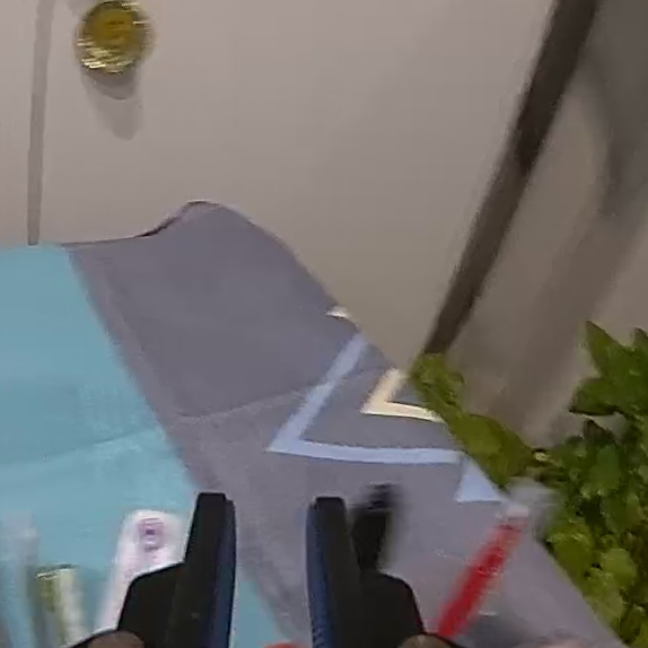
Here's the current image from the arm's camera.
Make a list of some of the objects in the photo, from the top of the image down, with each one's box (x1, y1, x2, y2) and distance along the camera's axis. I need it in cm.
- red pen: [435, 502, 529, 639]; 20.0 cm
- white remote control: [95, 509, 185, 632]; 28.2 cm

